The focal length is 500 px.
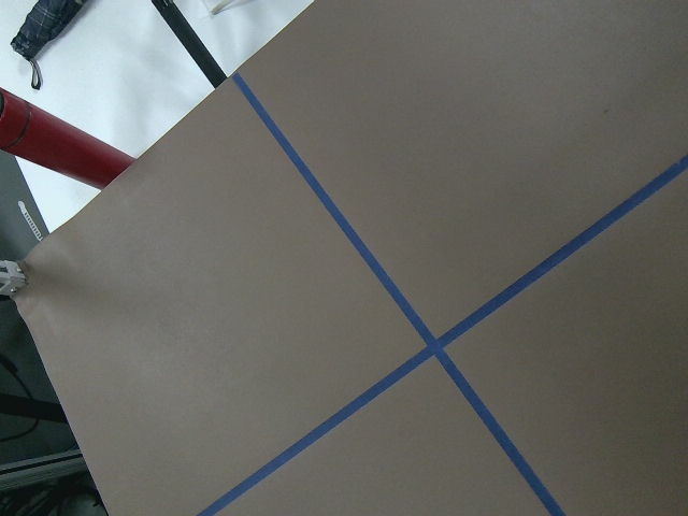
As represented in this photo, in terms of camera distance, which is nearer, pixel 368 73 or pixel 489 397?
pixel 489 397

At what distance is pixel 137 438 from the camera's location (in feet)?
1.803

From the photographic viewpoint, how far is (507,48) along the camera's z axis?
499mm

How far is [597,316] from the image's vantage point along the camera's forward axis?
1.415 feet

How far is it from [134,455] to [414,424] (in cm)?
31.2

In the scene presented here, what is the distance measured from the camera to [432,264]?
0.483 metres

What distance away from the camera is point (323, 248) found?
522 millimetres

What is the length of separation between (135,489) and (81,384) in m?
0.140

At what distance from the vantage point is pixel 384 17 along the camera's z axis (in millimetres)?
549

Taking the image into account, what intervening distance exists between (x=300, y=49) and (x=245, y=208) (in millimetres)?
194

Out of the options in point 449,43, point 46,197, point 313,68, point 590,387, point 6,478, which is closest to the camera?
point 590,387

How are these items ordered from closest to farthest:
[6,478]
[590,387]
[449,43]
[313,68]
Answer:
[590,387], [449,43], [313,68], [6,478]

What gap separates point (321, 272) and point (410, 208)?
111 mm

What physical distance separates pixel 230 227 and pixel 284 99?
0.519 ft

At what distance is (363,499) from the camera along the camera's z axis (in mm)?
464

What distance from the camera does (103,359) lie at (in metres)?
0.582

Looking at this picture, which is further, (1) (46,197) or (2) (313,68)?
(1) (46,197)

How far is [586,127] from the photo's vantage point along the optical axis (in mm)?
462

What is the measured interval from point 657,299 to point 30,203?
87.8 cm

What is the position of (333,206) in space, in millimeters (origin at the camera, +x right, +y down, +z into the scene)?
(-11, -57, 527)

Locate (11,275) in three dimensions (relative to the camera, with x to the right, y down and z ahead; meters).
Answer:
(-0.412, 0.018, 0.617)

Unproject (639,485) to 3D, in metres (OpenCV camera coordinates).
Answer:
(0.236, 0.180, 0.399)

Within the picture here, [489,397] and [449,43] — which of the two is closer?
[489,397]
